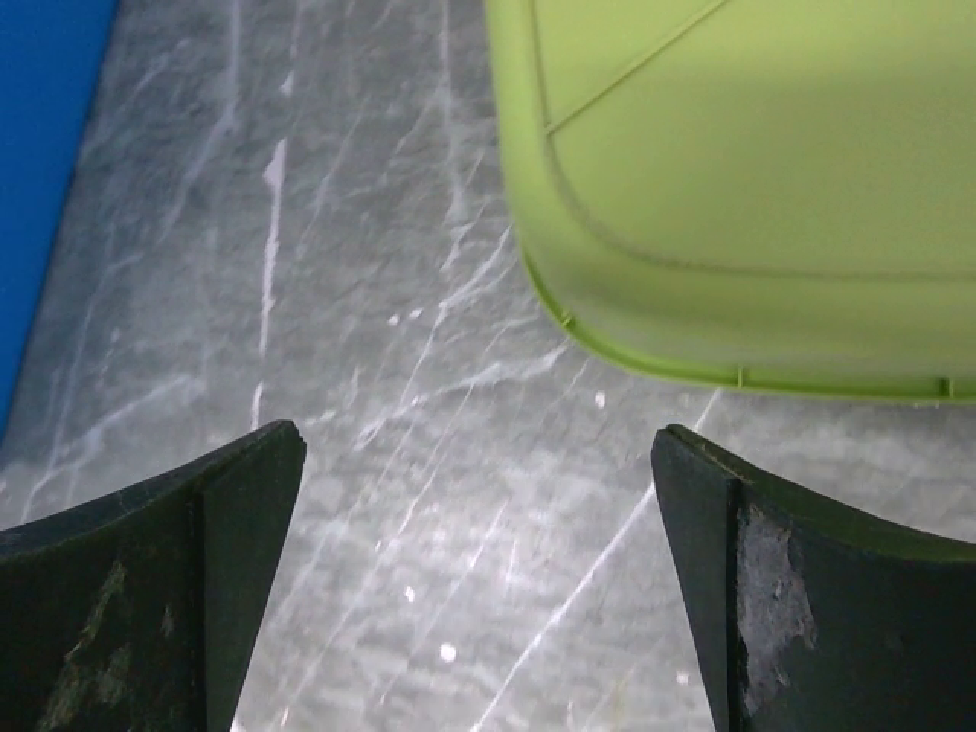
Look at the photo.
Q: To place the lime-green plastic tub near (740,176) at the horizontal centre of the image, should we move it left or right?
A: Left.
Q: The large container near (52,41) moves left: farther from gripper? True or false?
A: True.
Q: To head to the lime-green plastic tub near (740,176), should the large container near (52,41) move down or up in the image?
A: Down.
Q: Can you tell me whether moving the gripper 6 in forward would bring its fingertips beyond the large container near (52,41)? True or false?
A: False.
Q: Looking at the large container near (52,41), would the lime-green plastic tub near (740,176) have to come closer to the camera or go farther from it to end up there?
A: Farther.
